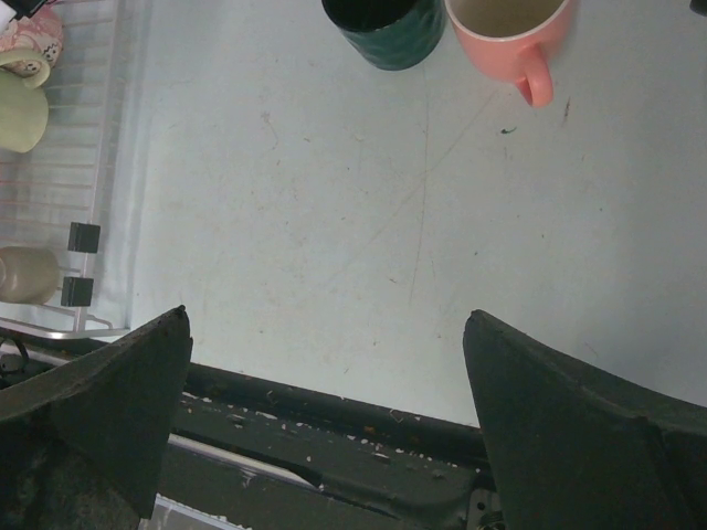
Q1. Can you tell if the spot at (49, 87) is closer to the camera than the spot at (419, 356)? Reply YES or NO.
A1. NO

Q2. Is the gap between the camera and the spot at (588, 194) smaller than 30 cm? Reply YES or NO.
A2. NO

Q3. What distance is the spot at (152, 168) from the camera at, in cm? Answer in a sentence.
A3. The distance from the camera to the spot at (152, 168) is 54.0 cm.

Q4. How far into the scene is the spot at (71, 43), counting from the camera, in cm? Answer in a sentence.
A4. By my estimate, the spot at (71, 43) is 59.8 cm from the camera.

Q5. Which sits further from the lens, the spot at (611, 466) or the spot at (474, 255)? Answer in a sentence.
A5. Between the spot at (474, 255) and the spot at (611, 466), the object deeper in the scene is the spot at (474, 255).

